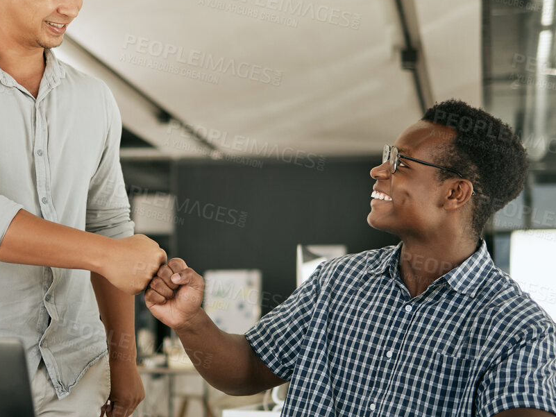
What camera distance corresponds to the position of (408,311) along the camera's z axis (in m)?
2.05

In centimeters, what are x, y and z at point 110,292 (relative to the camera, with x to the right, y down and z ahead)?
(-38, 19, 204)

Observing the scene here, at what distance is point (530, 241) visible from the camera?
524 centimetres

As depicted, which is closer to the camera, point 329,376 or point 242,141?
point 329,376

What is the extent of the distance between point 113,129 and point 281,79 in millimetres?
5413

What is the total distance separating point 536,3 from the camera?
523cm

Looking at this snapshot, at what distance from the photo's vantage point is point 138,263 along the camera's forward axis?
1699mm

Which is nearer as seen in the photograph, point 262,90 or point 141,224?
point 262,90

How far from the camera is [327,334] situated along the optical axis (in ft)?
7.02

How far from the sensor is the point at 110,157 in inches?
82.4

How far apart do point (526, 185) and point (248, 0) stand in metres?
1.91

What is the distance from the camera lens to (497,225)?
17.6ft

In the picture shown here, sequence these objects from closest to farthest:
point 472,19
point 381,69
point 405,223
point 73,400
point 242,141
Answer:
1. point 73,400
2. point 405,223
3. point 472,19
4. point 381,69
5. point 242,141

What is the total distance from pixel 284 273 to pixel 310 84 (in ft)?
14.8

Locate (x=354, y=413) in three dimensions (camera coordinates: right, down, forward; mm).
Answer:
(162, 441, 2008)

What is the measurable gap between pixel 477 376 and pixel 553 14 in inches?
148

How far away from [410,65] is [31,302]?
5.68 m

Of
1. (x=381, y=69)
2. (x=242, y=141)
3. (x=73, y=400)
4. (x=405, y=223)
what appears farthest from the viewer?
(x=242, y=141)

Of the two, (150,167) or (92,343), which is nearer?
(92,343)

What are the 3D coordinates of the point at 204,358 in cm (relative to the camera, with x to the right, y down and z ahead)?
(-17, 34, 209)

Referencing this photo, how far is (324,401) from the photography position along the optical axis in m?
2.05

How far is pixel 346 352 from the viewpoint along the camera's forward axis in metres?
2.08

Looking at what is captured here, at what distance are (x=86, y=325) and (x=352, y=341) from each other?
606 millimetres
